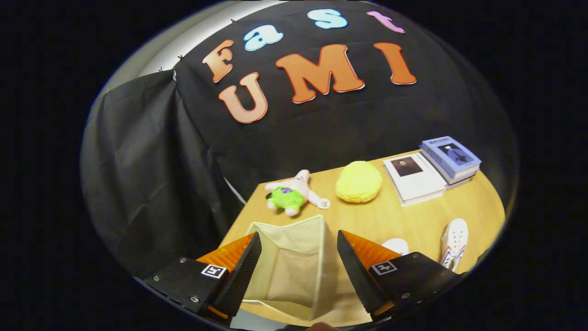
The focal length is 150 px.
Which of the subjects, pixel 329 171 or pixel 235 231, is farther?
pixel 329 171

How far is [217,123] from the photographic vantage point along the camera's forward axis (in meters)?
0.842

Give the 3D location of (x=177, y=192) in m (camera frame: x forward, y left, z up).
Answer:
(0.664, 0.705, -0.137)

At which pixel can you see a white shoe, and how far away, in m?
(396, 244), 0.258 m

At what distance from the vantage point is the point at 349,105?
613 millimetres

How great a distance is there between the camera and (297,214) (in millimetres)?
512

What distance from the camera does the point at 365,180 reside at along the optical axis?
15.98 inches

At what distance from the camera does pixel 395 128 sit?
0.603m

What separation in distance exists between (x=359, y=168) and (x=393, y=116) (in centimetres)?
41.6

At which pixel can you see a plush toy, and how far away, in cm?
(294, 193), 49.1 cm

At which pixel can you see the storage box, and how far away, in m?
(294, 262), 0.330 m

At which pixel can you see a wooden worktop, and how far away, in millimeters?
[394,218], 336 millimeters

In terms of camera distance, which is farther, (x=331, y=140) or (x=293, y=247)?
(x=331, y=140)

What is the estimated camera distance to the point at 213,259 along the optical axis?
8.2 cm

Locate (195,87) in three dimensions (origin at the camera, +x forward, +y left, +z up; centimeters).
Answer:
(69.7, 71.1, 66.9)

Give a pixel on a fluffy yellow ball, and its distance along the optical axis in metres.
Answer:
[359, 181], 0.410 metres

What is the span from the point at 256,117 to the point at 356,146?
0.566 m

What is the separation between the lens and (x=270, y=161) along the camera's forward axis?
905mm

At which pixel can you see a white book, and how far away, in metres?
[415,178], 0.385 metres

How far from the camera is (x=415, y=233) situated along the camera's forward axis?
0.261 meters

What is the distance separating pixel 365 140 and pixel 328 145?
195 millimetres

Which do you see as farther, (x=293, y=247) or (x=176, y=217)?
(x=176, y=217)

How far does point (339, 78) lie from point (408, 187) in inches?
23.17
